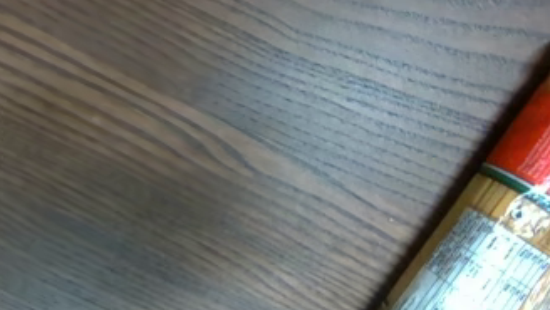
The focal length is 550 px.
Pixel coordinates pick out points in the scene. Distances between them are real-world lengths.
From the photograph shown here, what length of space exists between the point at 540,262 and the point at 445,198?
4.9 cm

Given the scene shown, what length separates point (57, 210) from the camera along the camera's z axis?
245 mm

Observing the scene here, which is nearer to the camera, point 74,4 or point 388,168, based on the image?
point 74,4

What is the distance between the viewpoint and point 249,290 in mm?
261

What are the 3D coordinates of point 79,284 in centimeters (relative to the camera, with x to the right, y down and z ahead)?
(-9.4, 6.2, 25.0)

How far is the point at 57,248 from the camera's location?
24.7cm

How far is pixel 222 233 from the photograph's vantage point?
256 mm

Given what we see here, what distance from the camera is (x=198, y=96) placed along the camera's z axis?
0.247 meters

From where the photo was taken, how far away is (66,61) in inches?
9.34

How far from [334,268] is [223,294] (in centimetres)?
5.5

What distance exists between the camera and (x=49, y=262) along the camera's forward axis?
247mm

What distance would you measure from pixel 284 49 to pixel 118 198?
10.2 centimetres

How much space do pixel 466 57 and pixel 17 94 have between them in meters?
0.205

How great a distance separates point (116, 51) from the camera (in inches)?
9.45

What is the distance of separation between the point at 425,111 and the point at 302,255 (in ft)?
0.290

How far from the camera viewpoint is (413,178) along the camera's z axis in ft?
0.871

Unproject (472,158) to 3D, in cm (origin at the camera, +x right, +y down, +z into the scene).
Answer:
(9.2, 0.2, 26.8)

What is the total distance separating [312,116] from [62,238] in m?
0.130

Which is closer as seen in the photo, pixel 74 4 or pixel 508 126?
pixel 74 4

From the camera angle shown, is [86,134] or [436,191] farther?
[436,191]

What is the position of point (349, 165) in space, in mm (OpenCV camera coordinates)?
(34, 5, 260)
